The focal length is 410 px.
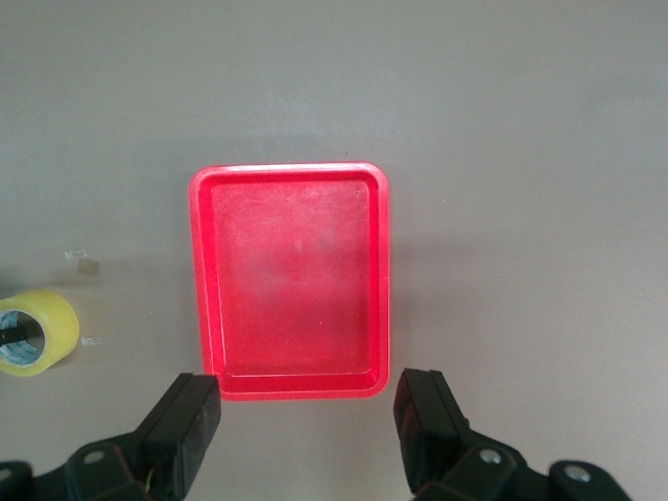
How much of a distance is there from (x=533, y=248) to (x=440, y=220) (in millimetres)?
141

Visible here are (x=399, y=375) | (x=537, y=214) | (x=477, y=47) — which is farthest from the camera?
(x=399, y=375)

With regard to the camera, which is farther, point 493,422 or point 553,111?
point 493,422

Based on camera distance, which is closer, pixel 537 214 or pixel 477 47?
pixel 477 47

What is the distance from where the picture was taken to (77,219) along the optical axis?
1.860 feet

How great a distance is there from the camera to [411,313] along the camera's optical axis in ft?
1.94

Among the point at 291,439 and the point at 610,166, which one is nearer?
the point at 610,166

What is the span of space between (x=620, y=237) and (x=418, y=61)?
38.0 cm

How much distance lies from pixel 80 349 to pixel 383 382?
1.489 ft

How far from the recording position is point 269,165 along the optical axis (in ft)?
1.75

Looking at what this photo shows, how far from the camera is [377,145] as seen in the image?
0.55m

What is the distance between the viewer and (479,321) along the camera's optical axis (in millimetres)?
594

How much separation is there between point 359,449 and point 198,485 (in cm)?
26.5

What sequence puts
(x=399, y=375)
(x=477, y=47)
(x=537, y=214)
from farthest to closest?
(x=399, y=375)
(x=537, y=214)
(x=477, y=47)

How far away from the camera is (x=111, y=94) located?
538 mm

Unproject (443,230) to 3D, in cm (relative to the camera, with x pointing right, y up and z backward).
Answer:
(15.0, 3.1, -57.0)

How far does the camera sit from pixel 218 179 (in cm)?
54.1

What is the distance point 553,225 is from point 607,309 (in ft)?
0.51

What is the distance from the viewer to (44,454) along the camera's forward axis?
63.0cm

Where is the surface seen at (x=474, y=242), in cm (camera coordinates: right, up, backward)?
(19.6, 1.3, -57.3)

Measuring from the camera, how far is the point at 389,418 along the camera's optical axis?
2.031 feet

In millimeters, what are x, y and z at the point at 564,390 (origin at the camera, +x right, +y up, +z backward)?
(348, -213, -613)

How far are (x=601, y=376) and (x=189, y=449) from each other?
2.129 ft
